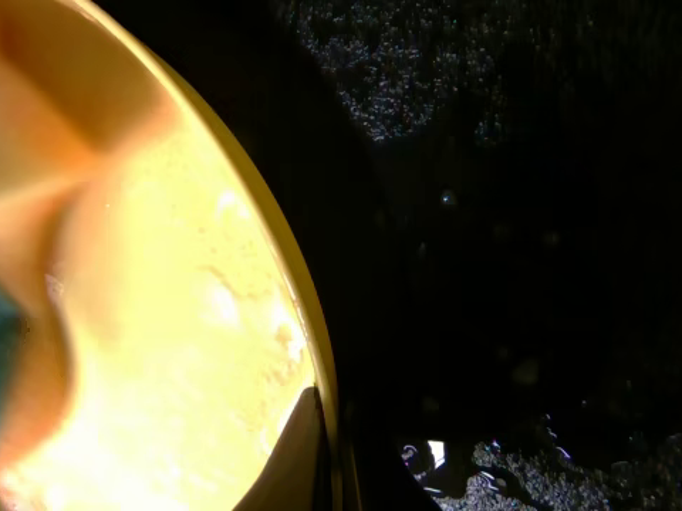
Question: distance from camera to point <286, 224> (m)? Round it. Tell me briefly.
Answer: Seen from the camera, point <286, 224> lies at a depth of 0.09 m.

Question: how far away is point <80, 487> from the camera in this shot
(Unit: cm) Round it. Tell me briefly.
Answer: The depth of point <80, 487> is 14 cm.

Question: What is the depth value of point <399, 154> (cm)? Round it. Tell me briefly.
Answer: Point <399, 154> sits 8 cm from the camera.

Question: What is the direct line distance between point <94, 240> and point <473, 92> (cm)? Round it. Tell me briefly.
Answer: The distance from point <94, 240> to point <473, 92> is 9 cm.

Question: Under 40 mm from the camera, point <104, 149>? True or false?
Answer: False.

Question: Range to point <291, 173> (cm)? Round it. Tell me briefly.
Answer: The distance from the camera to point <291, 173> is 9 cm.

